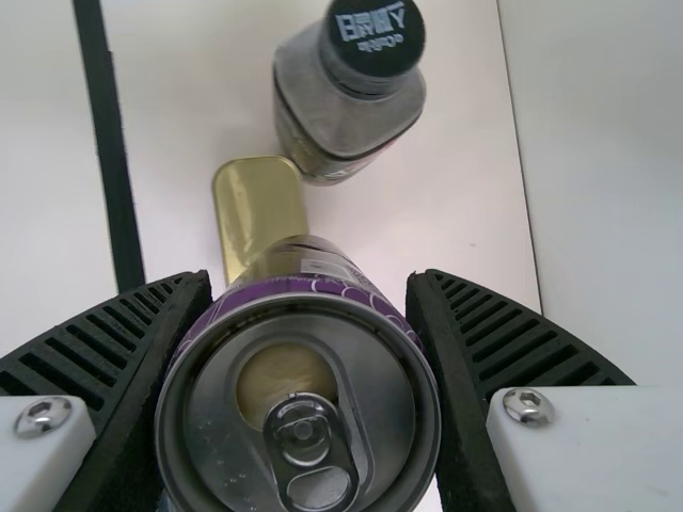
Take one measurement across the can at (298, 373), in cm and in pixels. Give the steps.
Physical size ≈ 5.0 cm
Endpoints: (169, 373), (431, 373)
Size in pixels = 431 - 169 = 262 px
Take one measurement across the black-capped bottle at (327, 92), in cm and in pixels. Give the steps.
Physical size ≈ 7.1 cm
Endpoints: (275, 92), (425, 92)
Size in pixels = 425 - 275 = 150 px
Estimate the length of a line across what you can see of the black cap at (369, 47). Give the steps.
Physical size ≈ 3.9 cm
Endpoints: (320, 47), (423, 47)
Size in pixels = 423 - 320 = 103 px
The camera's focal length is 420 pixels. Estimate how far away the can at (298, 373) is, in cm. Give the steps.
Distance = focal length * physical size / size in pixels = 420 * 5.0 / 262 = 8.0 cm
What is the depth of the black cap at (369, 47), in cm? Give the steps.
Distance = focal length * physical size / size in pixels = 420 * 3.9 / 103 = 15.9 cm
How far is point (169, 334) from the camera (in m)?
0.09
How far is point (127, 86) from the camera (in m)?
0.29
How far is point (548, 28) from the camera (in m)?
0.30
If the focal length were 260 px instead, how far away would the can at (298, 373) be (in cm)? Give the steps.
Distance = focal length * physical size / size in pixels = 260 * 5.0 / 262 = 5.0 cm
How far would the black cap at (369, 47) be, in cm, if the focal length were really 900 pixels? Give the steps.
Distance = focal length * physical size / size in pixels = 900 * 3.9 / 103 = 34.1 cm
